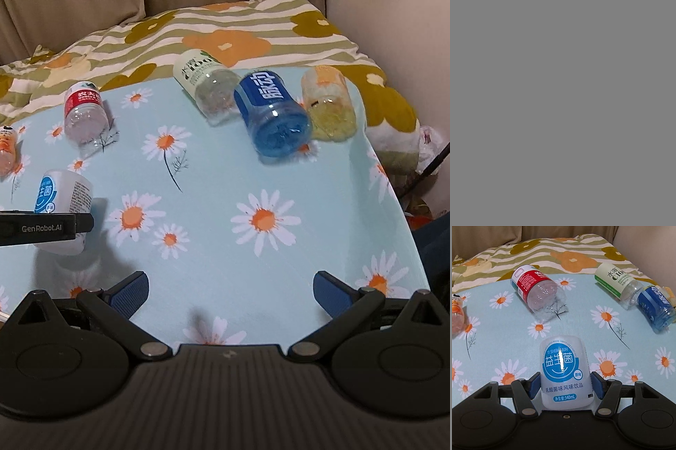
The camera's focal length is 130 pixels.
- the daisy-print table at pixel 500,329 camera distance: 21.4 centimeters
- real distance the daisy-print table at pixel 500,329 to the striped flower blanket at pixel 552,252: 71.0 centimeters
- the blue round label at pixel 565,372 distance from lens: 11.5 centimeters
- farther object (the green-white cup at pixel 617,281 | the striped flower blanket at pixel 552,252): the striped flower blanket
